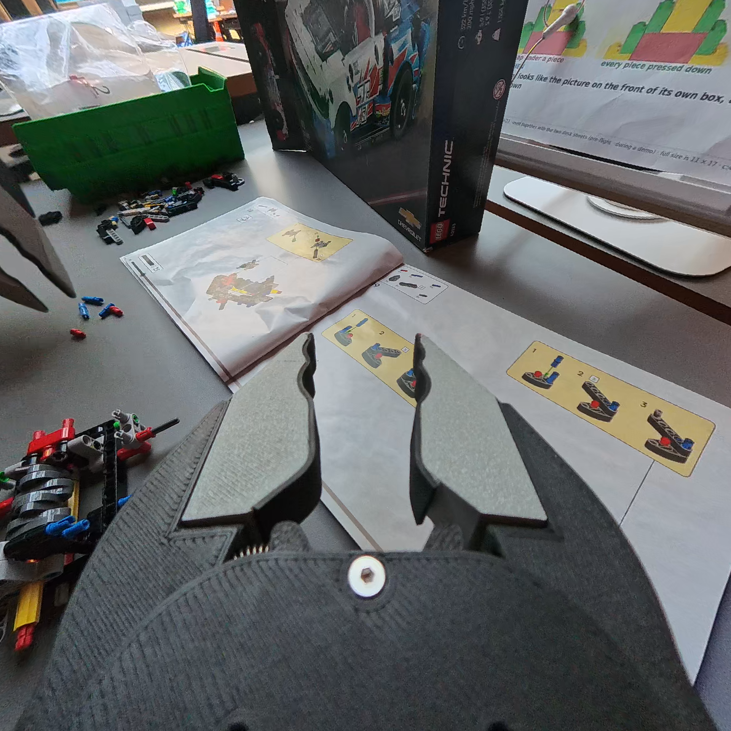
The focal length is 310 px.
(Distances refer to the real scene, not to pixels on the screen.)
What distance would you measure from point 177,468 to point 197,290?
0.263 metres

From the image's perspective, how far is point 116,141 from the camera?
442mm

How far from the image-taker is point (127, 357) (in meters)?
0.254

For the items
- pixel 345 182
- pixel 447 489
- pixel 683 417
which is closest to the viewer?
pixel 447 489

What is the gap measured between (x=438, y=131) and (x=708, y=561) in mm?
294

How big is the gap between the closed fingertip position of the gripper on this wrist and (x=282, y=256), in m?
0.211

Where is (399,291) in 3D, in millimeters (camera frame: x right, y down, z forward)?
(30, -64, 265)

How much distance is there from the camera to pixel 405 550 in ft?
0.484

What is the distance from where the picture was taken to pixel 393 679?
0.131 feet

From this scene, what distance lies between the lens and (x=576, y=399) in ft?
0.614

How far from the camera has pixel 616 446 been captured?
16.7 cm

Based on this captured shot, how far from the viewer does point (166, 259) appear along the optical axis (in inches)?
13.41

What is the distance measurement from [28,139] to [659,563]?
28.89 inches

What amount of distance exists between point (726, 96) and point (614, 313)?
0.135m

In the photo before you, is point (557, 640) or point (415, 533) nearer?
point (557, 640)

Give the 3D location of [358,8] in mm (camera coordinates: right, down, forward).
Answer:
(-6, -301, 259)

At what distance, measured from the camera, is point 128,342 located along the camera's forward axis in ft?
0.873

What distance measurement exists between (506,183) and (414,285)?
24.1cm

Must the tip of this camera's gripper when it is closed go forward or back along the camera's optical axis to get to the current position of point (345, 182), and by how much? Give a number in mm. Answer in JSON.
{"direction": "forward", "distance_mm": 272}

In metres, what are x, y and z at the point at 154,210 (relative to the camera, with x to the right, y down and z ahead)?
(-0.292, -0.214, 0.423)

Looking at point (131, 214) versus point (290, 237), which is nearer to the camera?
point (290, 237)

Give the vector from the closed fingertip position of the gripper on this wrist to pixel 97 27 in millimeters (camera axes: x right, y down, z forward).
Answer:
(-411, -505, 318)

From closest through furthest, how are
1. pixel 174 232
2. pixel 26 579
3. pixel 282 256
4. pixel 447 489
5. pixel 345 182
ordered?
pixel 447 489 → pixel 26 579 → pixel 282 256 → pixel 174 232 → pixel 345 182

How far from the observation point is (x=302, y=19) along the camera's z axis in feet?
1.161

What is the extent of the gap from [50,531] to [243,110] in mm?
838

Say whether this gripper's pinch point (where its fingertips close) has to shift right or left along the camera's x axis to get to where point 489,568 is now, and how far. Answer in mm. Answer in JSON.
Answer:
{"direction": "right", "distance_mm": 21}

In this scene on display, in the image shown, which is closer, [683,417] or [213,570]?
[213,570]
